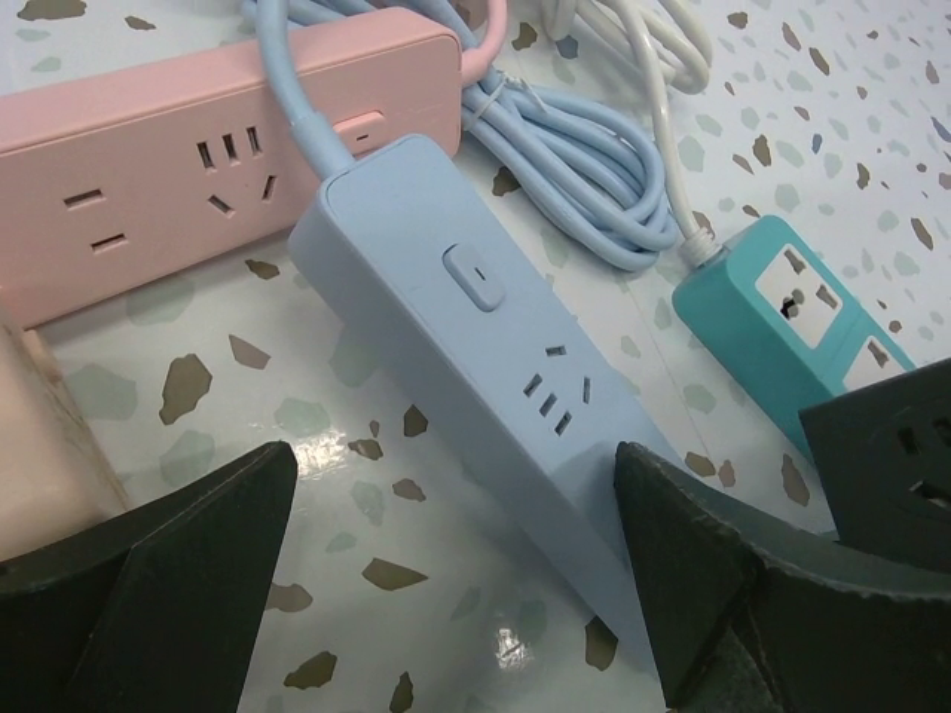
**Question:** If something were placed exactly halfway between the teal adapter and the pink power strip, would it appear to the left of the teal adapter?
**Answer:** Yes.

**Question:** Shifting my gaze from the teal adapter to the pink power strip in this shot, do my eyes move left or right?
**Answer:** Left.

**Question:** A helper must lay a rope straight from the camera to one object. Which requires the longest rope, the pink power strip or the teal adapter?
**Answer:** The teal adapter.

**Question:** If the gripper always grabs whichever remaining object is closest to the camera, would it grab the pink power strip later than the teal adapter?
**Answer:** No.

